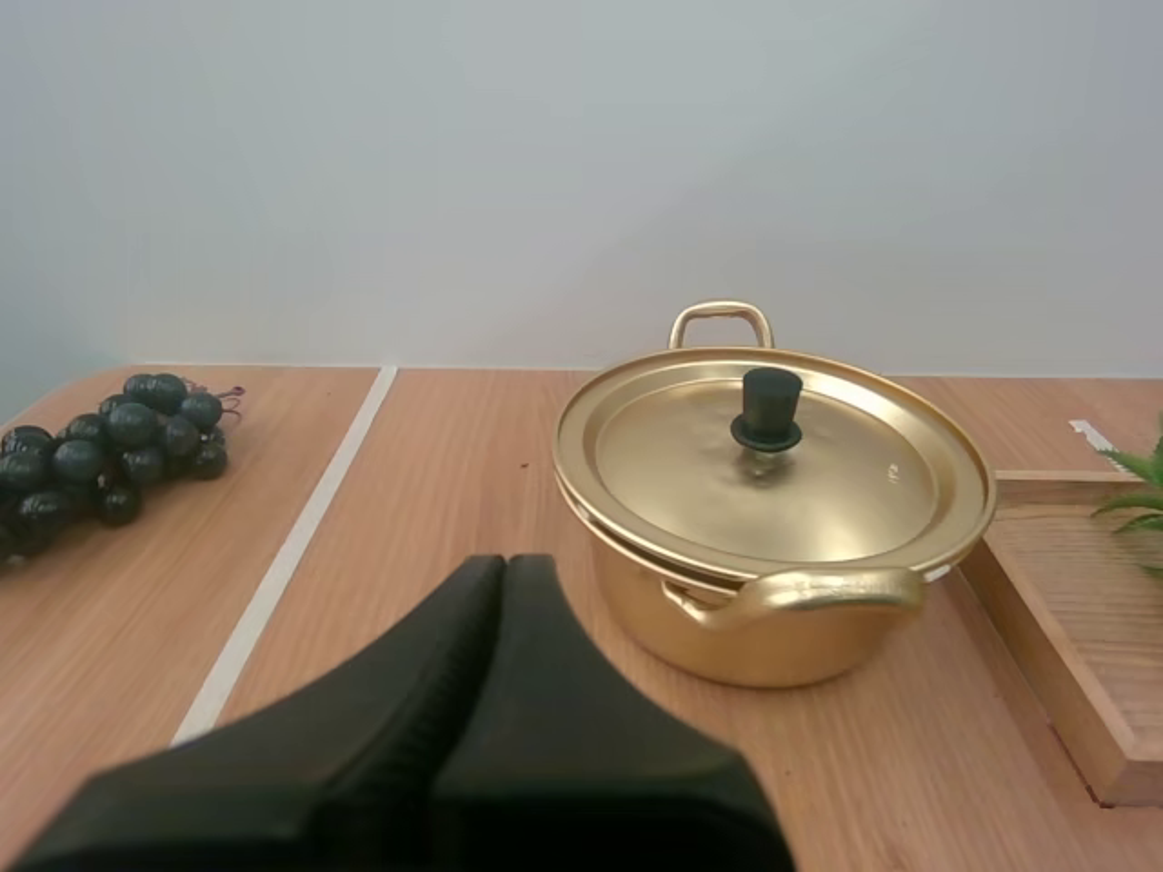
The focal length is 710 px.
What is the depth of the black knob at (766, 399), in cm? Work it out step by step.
Real span ≈ 3.4 cm
Edge pixels: (766, 367), (766, 453)
Apparent span = 453 − 367 = 86 px
Depth = focal length × real span / apparent span = 710 × 3.4 / 86 = 28.1 cm
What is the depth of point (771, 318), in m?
0.475
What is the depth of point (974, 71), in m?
0.390
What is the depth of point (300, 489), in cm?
38.3
